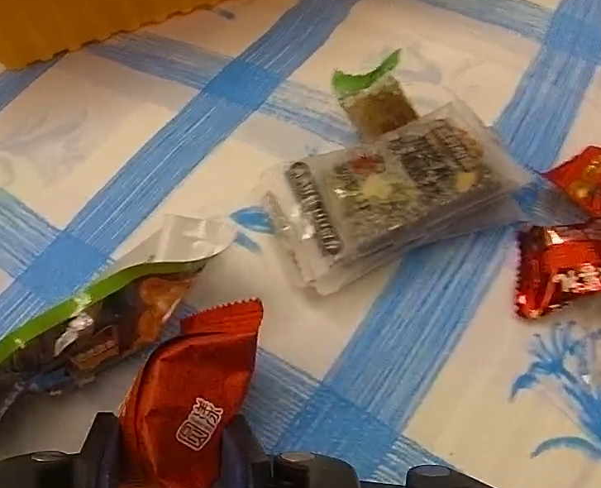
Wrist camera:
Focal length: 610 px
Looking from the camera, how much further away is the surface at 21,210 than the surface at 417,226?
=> 4.0 cm.
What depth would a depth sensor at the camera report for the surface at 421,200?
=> 19.2 cm.
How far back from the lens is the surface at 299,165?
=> 20.3 cm.
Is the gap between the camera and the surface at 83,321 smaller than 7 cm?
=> No.
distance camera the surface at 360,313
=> 19.4 cm.
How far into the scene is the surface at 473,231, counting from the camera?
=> 20.4 cm.
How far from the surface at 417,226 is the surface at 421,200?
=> 0.8 cm.
